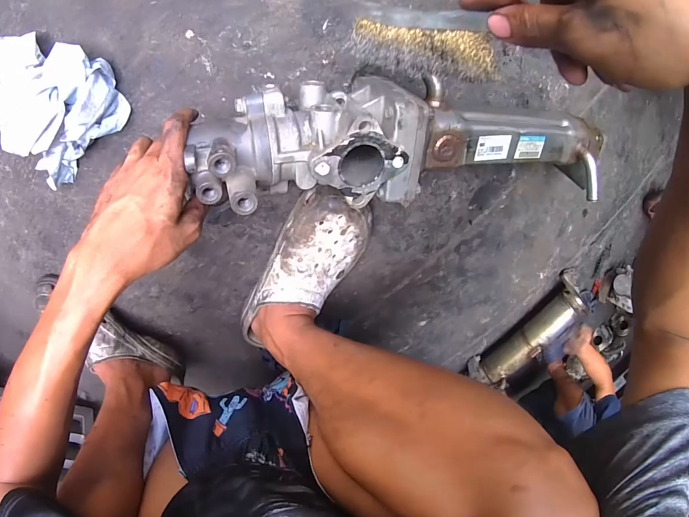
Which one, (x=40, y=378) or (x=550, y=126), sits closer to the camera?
(x=40, y=378)

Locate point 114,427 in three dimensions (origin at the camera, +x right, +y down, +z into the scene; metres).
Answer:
(-0.270, 0.211, 0.333)

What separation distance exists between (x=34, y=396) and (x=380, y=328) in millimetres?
610

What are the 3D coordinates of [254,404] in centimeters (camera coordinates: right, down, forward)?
(-10.9, 18.8, 42.0)

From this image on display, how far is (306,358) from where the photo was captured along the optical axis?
37.9cm

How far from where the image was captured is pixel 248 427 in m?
0.38

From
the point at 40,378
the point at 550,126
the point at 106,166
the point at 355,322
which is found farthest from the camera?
the point at 355,322

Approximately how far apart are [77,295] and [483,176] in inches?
20.46

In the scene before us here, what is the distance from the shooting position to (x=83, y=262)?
20.5 centimetres

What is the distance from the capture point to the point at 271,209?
0.43 meters

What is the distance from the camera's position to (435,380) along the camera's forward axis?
10.39 inches

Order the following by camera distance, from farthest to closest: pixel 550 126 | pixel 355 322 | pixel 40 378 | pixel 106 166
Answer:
pixel 355 322
pixel 550 126
pixel 106 166
pixel 40 378

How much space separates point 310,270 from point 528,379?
3.672ft

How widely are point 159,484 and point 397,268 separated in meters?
0.46

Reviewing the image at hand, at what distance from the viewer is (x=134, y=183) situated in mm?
233

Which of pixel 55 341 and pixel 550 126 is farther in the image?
pixel 550 126

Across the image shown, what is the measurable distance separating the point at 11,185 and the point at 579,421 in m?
1.33

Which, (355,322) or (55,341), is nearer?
(55,341)

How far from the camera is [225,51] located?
290 mm

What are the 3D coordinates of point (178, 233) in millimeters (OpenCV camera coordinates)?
(-128, -20, 257)

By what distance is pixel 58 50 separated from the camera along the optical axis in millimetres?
204

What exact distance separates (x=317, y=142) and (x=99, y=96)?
0.21 m

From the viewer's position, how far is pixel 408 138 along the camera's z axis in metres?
0.29
